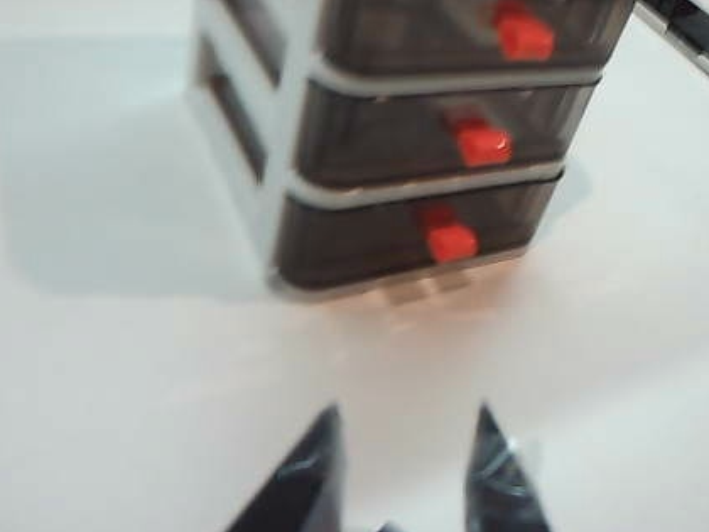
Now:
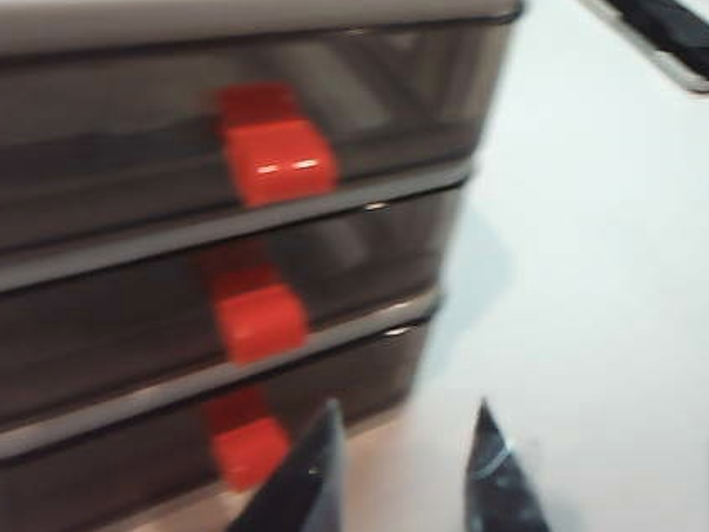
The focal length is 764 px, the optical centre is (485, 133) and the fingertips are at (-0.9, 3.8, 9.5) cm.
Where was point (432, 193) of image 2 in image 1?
[578, 88]
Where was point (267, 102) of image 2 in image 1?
[517, 7]
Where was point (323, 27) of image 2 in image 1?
out of view
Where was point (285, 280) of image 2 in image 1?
[495, 127]
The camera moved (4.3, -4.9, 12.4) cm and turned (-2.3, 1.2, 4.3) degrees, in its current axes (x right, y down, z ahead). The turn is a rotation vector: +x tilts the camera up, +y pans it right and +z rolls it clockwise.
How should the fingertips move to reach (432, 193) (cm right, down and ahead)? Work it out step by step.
Match in image 1: (578, 88)
Lens distortion: small
With the camera's turn undone = (578, 88) rotated by (2.3, -1.2, -4.3) degrees = (557, 51)
Parallax in y = 51 - 193 = -142 px
Pixels from centre = 51 - 133 = -82 px
Depth = (focal length * move down - pixels from centre * move ahead) / parallax = (764 * (-4.9) - (-82) * 12.4) / (-142) = (-3743.6 - (-1016.8)) / (-142) = -2726.8 / (-142) = 19.2 cm
Right of the camera = (x - centre x) * depth / focal length = (432 - 485) * 19.2 / 764 = -1.3 cm
Down from the camera = (y - centre y) * depth / focal length = (193 - 133) * 19.2 / 764 = 1.5 cm
Offset = (right, down, depth) - fingertips = (-1.3, 1.5, 19.2) - (-0.9, 3.8, 9.5) = (-0.4, -2.3, 9.7) cm
Is that point where the fingertips would close? no
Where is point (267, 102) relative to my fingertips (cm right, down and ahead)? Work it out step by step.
Match in image 1: (517, 7)
Lens distortion: small
With the camera's turn undone = (517, 7) rotated by (2.3, -1.2, -4.3) degrees = (490, -26)
Parallax in x = 490 - 267 = 223 px
Pixels from centre = 490 - 485 = 5 px
Depth = (focal length * move right - pixels from centre * move ahead) / parallax = (764 * 4.3 - 5 * 12.4) / 223 = (3285.2 - 62) / 223 = 3223.2 / 223 = 14.5 cm
Right of the camera = (x - centre x) * depth / focal length = (267 - 485) * 14.5 / 764 = -4.1 cm
Down from the camera = (y - centre y) * depth / focal length = (102 - 133) * 14.5 / 764 = -0.6 cm
Offset = (right, down, depth) - fingertips = (-4.1, -0.6, 14.5) - (-0.9, 3.8, 9.5) = (-3.2, -4.4, 5.0) cm
Is that point where the fingertips would close? no
